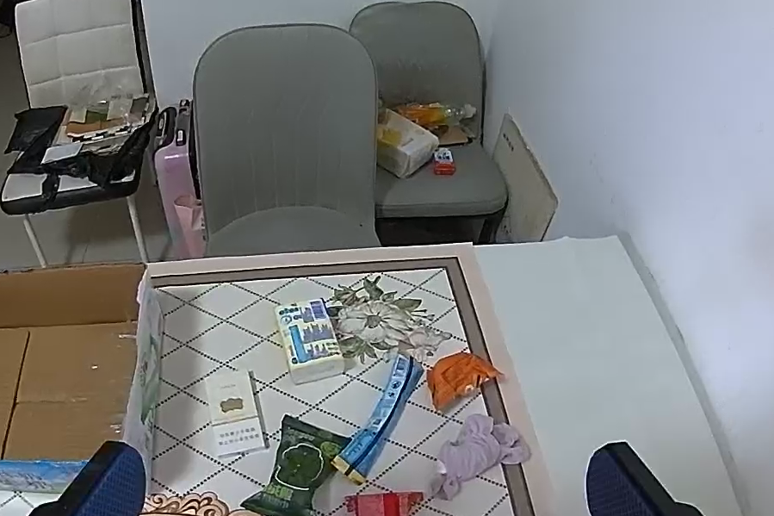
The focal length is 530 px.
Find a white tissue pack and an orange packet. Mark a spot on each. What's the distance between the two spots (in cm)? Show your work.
White tissue pack: pixel (312, 340), depth ≈ 62.4 cm
Orange packet: pixel (458, 377), depth ≈ 60.8 cm
Offset in the image plane ≈ 17.5 cm
Depth offset = 62.4 - 60.8 = 1.6 cm
Distance = sqrt(offset in the image plane^2 + depth offset^2) = sqrt(17.5^2 + 1.6^2) = 17.6 cm
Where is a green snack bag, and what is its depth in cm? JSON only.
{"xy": [299, 471], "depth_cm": 52.4}
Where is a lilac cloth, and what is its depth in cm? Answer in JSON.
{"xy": [481, 450], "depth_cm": 56.3}
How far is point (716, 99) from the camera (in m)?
0.592
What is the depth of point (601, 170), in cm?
93.3
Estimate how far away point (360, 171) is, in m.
1.162
